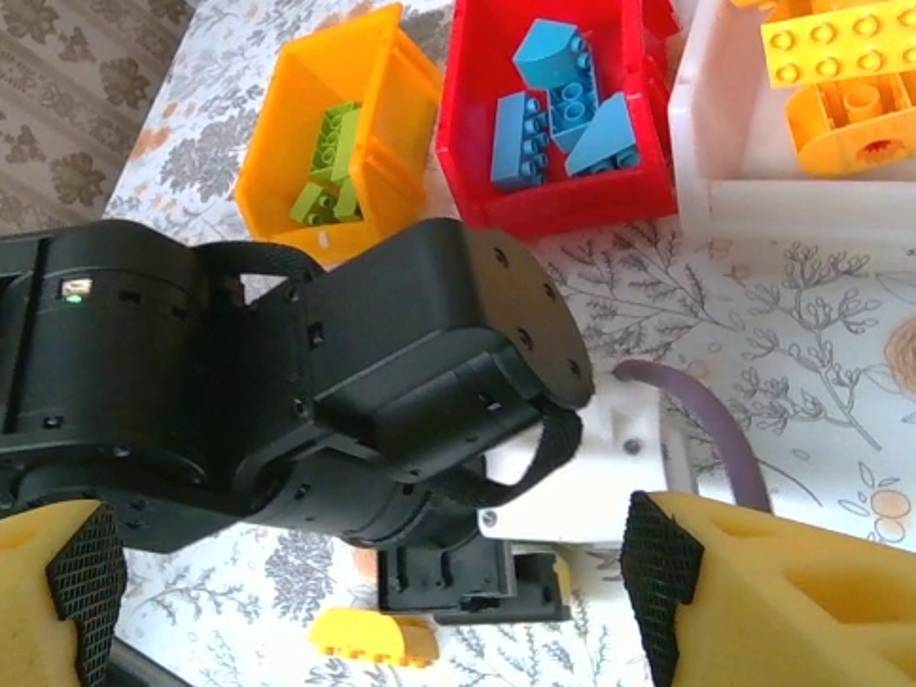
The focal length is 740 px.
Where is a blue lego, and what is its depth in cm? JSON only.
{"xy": [519, 140], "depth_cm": 45.4}
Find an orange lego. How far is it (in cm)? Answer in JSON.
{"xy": [869, 122], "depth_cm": 32.0}
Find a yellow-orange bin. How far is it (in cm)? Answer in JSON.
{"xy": [313, 69], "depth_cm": 59.8}
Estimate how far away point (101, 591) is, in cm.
8.8
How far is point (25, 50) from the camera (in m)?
0.84
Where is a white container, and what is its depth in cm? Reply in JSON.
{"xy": [742, 184], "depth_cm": 34.1}
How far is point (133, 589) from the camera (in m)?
0.54
